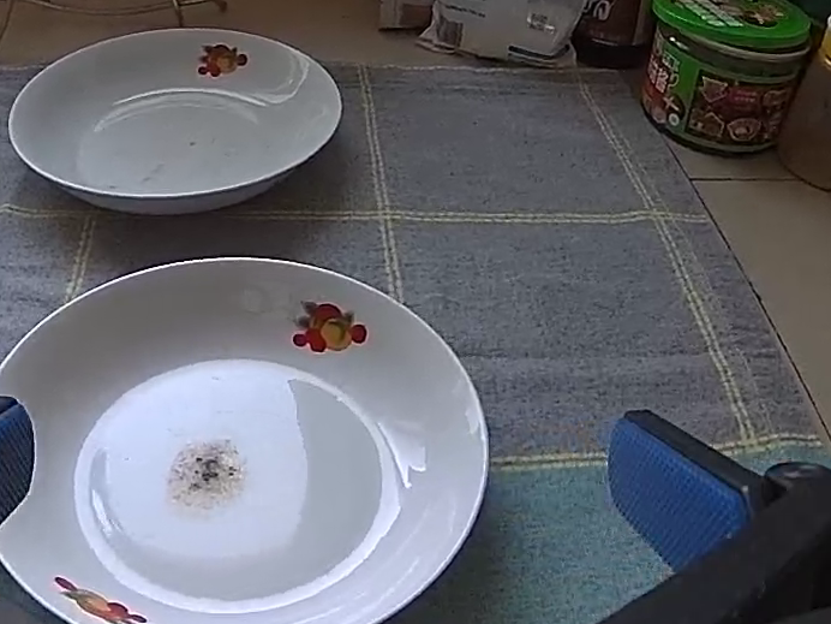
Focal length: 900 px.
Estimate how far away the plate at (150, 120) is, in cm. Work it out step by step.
Physical span ≈ 17.8 cm
Edge pixels: (10, 121), (338, 121)
Span in the image = 338 - 10 = 328 px
Depth = focal length × physical span / span in the image = 900 × 17.8 / 328 = 48.8 cm
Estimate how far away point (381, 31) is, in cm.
62.9
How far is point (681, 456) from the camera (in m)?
0.107
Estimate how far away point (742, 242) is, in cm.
44.3
